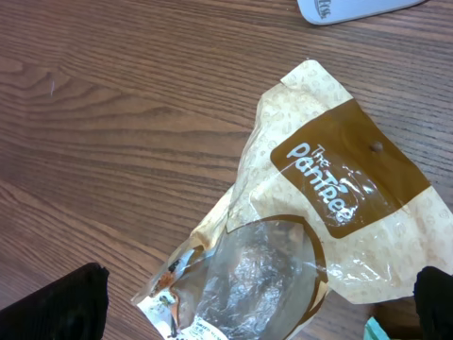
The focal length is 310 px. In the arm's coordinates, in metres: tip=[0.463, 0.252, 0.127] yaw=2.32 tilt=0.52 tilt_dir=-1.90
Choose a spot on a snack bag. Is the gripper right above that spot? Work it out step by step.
Snack bag: pixel (331, 220)
Spot straight below the gripper: (308, 233)
Gap right in the image: about 0.013 m
Gap up in the image: about 0.007 m
Image right, in the arm's axes = (cos(yaw), sin(yaw)) = (cos(2.32), sin(2.32)) = (-0.681, 0.732)
Image up, in the arm's axes = (-sin(yaw), cos(yaw)) = (-0.732, -0.681)
Move = gap right * image right + gap up * image up = 0.013 * (-0.681, 0.732) + 0.007 * (-0.732, -0.681) = (-0.014, 0.005) m
Goal = tip + move = (0.463, 0.252) + (-0.014, 0.005) = (0.449, 0.257) m
Length of the move = sqrt((-0.014)^2 + 0.005^2) = 0.015 m
Lined up (within 0.02 m)? 0.015 < 0.02, so yes
